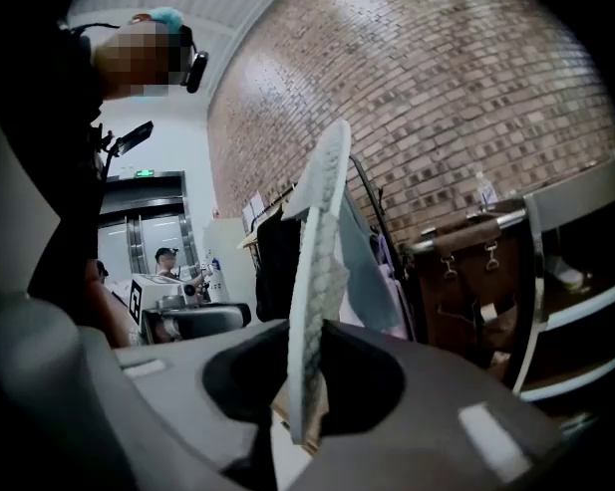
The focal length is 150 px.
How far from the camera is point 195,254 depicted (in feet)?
7.21

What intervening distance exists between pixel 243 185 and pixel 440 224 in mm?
1939

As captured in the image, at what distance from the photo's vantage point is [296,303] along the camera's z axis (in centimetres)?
8.6

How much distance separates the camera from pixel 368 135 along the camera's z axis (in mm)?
711

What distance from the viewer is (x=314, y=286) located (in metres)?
0.09

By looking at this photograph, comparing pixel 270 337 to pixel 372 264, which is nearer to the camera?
pixel 270 337

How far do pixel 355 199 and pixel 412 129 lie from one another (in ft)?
1.60

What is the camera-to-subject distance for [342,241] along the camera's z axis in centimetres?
44.7

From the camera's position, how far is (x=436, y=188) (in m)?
0.56

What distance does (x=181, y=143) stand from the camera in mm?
2244

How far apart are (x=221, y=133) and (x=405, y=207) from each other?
2.95 metres

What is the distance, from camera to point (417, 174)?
603 mm

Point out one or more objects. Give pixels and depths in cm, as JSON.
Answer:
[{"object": "slipper", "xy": [321, 282], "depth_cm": 9.3}]

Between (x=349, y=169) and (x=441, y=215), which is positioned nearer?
(x=441, y=215)

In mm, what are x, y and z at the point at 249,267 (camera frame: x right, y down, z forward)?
(-718, 272, 1799)

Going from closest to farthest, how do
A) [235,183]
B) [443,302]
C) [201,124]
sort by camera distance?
[443,302] < [235,183] < [201,124]

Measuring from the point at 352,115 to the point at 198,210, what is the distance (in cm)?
274.7

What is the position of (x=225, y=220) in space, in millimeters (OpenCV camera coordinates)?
(-1022, -314, 1748)
